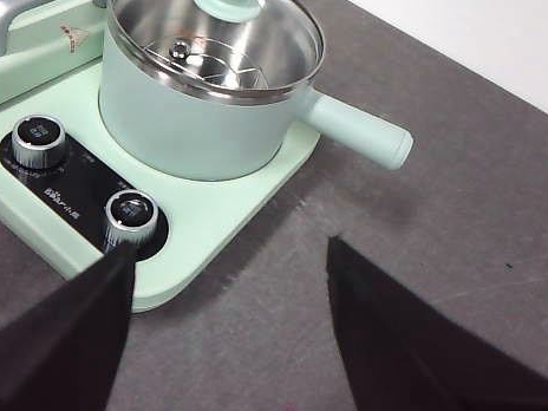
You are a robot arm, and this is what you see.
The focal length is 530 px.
**How far ahead, along the approach direction, is the knob located at (38, 137) from the gripper fingers?
(a) 22cm (b) 13cm (c) 7cm**
(a) 22cm

**Relative distance to fingertips: is the pot located at (175, 102) or the lid located at (167, 0) closer?
(a) the lid (b) the pot**
(b) the pot

**How far sideways must you move the gripper to be aligned with the knob located at (38, 137)?
(a) left by 13cm (b) right by 13cm**
(a) left by 13cm

